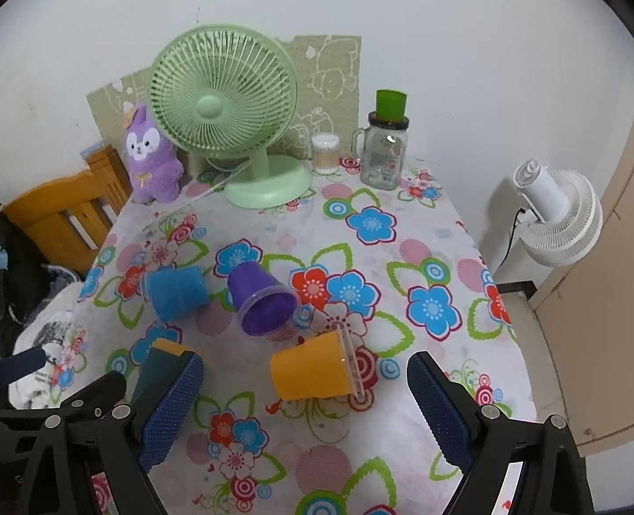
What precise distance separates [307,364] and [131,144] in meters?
0.541

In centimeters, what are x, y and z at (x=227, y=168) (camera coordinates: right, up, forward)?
(-20.4, 20.8, 58.1)

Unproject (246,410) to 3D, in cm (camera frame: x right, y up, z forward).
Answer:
(-7.7, -16.7, 25.7)

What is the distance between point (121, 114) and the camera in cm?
43.5

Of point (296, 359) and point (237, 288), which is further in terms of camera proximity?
point (237, 288)

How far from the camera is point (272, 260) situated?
0.399 m

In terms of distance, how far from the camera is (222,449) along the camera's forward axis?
22.6cm

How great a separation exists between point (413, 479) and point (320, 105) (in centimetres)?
63.3

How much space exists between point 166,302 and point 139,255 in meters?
0.195

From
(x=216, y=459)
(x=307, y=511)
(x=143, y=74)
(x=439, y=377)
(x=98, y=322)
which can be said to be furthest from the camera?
(x=143, y=74)

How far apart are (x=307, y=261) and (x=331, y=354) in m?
0.184

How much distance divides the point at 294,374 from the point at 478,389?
0.225m

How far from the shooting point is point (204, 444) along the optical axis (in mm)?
228

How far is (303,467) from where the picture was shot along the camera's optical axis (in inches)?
8.49

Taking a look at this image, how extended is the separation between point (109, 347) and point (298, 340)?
0.285 metres

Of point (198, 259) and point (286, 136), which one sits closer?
point (198, 259)

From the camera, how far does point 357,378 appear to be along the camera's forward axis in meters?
0.238

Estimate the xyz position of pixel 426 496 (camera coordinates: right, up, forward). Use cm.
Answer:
(12.0, -24.4, 18.4)

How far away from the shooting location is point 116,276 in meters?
0.388

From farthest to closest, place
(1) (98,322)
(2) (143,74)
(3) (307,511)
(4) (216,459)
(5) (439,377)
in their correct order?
(2) (143,74) > (1) (98,322) > (4) (216,459) > (3) (307,511) > (5) (439,377)

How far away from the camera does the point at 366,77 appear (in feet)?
1.517

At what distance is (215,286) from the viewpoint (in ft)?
1.212

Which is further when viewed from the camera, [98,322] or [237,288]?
[98,322]
